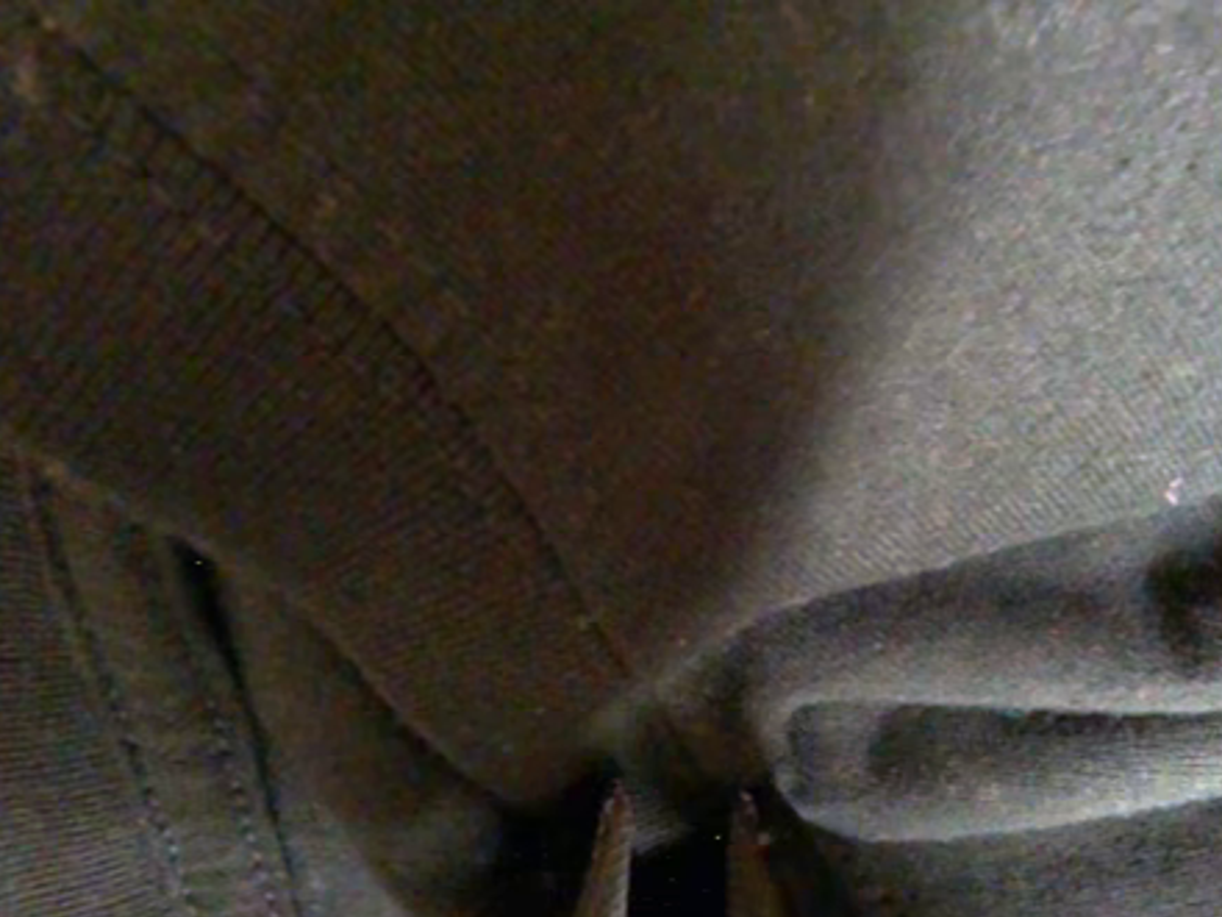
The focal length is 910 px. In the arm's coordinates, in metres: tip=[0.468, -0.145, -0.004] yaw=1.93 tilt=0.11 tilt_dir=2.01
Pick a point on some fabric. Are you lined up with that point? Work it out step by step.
Fabric: pixel (856, 401)
Going straight down, the gripper lands at: (673, 822)
Offset right in the image ~ 0.016 m
Offset up in the image ~ 0.045 m
Image right, in the arm's axes = (cos(yaw), sin(yaw)) = (cos(1.93), sin(1.93)) = (-0.352, 0.936)
Image up, in the arm's axes = (-sin(yaw), cos(yaw)) = (-0.936, -0.352)
Move = offset right * image right + offset up * image up = 0.016 * (-0.352, 0.936) + 0.045 * (-0.936, -0.352) = (-0.048, -0.001) m
Target = tip + move = (0.468, -0.145) + (-0.048, -0.001) = (0.420, -0.146) m
Distance to move = sqrt((-0.048)**2 + (-0.001)**2) = 0.048 m
Lined up (within 0.02 m)? 0.048 >= 0.02, so no
